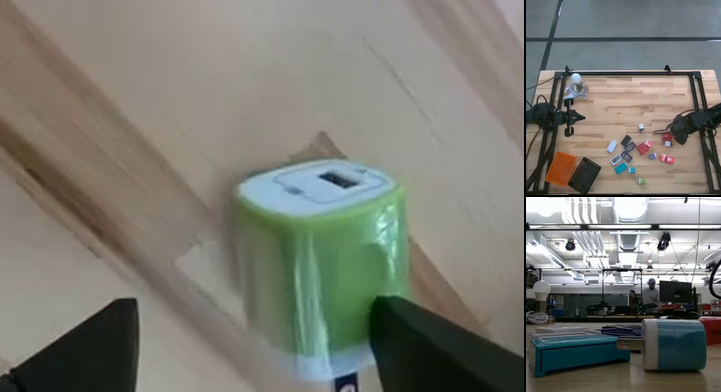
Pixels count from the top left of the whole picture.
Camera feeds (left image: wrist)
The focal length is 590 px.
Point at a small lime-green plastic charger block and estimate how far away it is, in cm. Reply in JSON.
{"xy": [323, 277], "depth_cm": 10.8}
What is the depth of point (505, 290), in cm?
15.1
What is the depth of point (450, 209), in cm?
13.9
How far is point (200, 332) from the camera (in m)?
0.14
